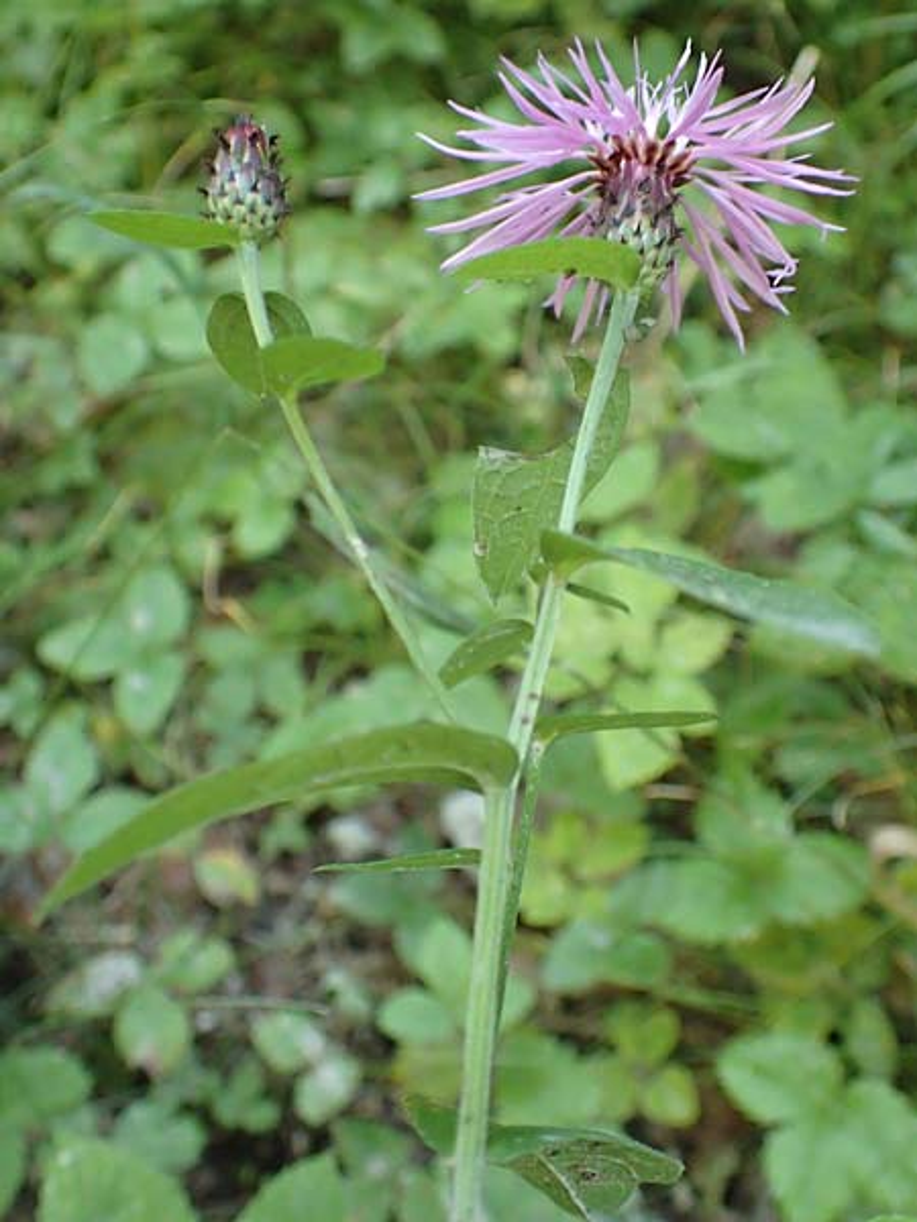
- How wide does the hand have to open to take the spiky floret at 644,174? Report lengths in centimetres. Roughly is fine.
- 5 cm
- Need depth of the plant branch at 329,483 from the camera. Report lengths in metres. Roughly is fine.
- 0.23 m
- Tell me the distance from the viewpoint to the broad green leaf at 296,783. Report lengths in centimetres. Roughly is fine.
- 19 cm
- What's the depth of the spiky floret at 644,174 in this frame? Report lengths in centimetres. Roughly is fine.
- 23 cm
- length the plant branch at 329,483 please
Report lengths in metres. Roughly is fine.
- 0.06 m
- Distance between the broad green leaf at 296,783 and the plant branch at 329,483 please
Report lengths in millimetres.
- 47 mm
